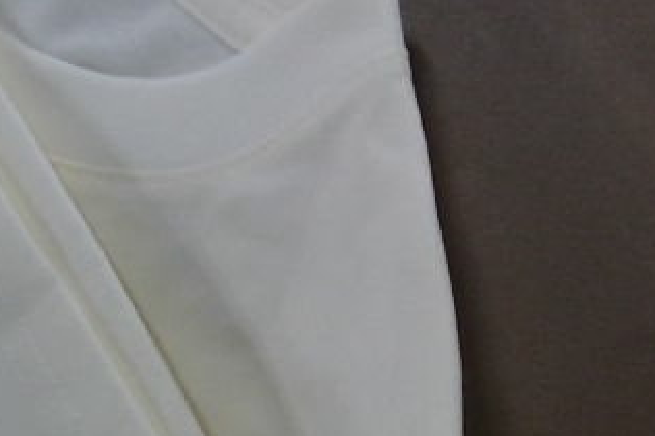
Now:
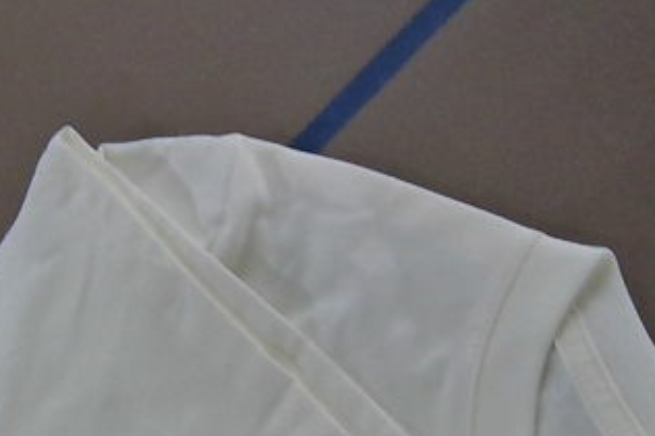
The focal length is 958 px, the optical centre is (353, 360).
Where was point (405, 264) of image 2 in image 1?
out of view
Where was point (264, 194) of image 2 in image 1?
out of view
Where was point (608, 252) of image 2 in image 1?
out of view
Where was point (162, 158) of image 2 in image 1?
out of view
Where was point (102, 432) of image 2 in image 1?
out of view
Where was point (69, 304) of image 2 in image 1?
out of view
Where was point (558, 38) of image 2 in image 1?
out of view
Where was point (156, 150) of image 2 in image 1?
out of view
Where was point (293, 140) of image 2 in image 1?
out of view
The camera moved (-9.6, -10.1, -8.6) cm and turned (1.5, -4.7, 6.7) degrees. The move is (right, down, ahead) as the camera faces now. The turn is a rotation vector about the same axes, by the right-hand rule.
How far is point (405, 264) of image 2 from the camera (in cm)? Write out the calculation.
In image 1: out of view, so can't triangulate
Depth by eye ≈ 31.0 cm
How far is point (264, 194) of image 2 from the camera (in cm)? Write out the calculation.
In image 1: out of view, so can't triangulate
Depth by eye ≈ 32.3 cm
